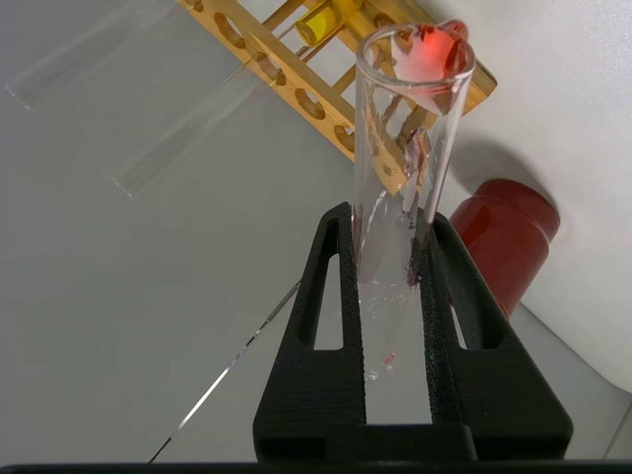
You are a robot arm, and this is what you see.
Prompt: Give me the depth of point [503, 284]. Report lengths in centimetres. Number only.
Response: 28.4

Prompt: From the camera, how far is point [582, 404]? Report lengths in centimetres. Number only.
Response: 48.8

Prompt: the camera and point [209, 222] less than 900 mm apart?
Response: yes

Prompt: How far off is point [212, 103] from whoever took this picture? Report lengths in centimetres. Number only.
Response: 44.1

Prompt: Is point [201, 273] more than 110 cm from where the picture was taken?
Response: no

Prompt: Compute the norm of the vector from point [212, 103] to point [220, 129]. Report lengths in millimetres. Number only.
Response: 28

